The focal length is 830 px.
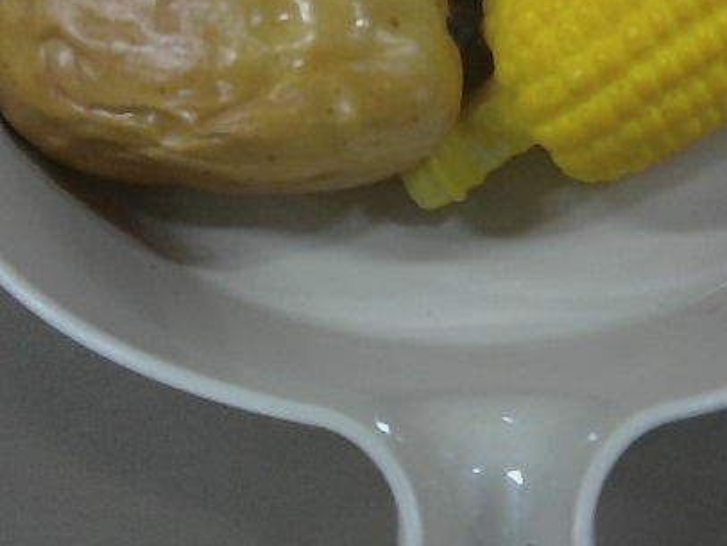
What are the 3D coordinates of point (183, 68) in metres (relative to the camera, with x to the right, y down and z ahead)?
(-0.033, -0.037, 0.156)

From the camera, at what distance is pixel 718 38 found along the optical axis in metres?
0.150

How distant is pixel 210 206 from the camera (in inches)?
7.83

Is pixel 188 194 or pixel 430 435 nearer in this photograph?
pixel 430 435

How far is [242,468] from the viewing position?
0.676 feet

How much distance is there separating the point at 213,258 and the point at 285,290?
0.060 ft

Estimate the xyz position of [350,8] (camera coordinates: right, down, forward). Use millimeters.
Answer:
(-2, -49, 156)

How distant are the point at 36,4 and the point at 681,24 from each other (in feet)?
0.391

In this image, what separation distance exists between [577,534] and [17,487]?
0.143 metres

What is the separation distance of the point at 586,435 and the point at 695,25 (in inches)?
3.05

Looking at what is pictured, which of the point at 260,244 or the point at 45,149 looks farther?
the point at 260,244

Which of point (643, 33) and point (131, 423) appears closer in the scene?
point (643, 33)

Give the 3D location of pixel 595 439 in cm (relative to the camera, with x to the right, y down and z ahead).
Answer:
(3.9, 2.8, 13.8)

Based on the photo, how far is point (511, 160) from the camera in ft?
0.646

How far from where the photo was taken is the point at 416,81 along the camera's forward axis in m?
0.160

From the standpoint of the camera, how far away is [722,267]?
19.0 cm

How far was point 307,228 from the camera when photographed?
0.653 feet

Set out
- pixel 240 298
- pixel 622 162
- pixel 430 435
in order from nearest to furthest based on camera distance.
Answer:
pixel 430 435 < pixel 622 162 < pixel 240 298

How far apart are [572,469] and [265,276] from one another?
89 mm

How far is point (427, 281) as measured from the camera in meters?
0.196

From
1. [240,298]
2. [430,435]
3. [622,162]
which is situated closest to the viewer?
[430,435]

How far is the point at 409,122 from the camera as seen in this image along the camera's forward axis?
163 millimetres

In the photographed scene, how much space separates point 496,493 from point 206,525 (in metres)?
0.092
